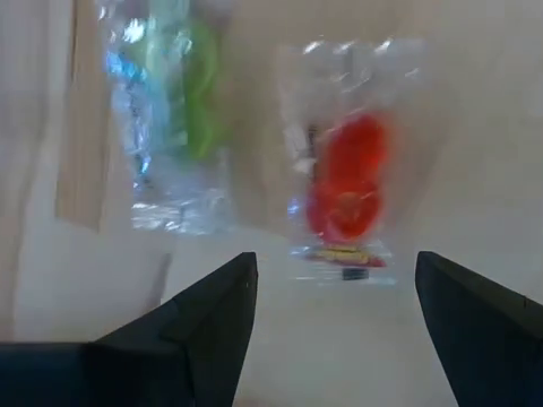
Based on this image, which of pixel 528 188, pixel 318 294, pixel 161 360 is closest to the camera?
pixel 161 360

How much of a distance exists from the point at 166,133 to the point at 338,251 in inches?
2.90

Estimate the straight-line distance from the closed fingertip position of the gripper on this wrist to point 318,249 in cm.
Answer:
3.1

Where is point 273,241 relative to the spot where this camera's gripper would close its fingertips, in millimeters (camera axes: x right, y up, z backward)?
(-20, 6, -30)

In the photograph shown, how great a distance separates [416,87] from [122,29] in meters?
0.090

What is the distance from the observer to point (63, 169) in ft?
0.437

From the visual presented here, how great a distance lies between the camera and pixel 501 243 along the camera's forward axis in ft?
0.427

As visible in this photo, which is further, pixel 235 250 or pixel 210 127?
pixel 235 250

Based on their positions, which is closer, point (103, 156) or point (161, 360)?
point (161, 360)

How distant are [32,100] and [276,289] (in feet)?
0.347

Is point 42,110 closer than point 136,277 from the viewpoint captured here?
Yes

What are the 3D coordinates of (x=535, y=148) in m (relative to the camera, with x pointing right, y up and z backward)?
(0.088, 0.018, -0.114)

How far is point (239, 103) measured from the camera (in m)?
0.118

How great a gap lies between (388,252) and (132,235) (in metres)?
0.097

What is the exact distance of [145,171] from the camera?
0.130 meters

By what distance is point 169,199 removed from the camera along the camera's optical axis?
0.134m

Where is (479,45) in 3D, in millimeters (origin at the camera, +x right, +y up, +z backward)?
(62, 47, -103)

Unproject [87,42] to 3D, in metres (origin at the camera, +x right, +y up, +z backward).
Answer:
(-0.054, 0.048, -0.114)

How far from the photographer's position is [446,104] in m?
0.111

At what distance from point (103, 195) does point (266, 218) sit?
5.8cm

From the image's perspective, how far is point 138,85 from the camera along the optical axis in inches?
4.62

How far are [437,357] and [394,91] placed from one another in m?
0.120

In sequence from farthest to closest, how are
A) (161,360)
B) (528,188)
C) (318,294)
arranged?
(318,294) → (528,188) → (161,360)

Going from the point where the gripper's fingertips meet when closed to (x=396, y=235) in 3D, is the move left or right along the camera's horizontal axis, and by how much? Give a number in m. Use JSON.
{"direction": "right", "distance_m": 0.026}

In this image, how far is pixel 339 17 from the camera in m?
0.104

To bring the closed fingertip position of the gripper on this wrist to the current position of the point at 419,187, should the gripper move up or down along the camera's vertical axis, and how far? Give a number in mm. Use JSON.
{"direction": "up", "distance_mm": 26}

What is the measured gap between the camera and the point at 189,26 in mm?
109
